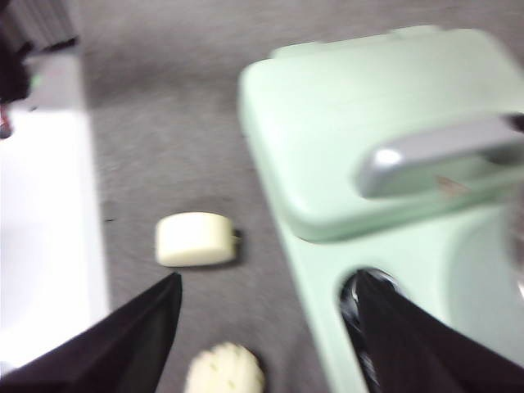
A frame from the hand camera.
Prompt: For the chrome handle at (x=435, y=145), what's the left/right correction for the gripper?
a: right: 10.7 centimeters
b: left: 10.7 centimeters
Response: a

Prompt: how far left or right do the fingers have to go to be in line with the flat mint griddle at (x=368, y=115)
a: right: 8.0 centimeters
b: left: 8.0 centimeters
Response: a

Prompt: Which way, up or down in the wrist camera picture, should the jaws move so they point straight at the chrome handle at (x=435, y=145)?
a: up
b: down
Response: a

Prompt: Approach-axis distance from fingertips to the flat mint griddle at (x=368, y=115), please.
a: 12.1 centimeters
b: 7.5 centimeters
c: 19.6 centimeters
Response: c

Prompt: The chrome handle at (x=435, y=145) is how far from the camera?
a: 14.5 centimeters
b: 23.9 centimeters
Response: b

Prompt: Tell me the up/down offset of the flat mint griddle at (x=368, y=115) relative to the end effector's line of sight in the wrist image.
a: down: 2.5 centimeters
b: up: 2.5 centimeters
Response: b

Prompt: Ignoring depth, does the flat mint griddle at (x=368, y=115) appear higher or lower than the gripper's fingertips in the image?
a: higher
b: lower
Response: a

